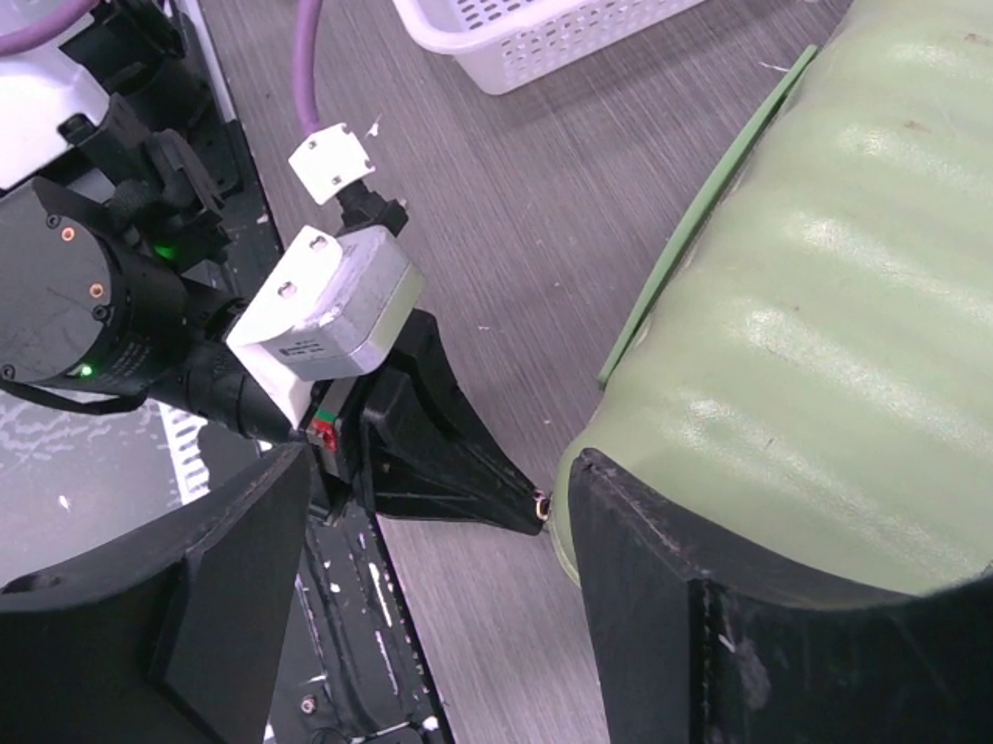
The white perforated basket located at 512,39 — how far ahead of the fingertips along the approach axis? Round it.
around 35 cm
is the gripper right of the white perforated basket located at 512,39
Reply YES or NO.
NO
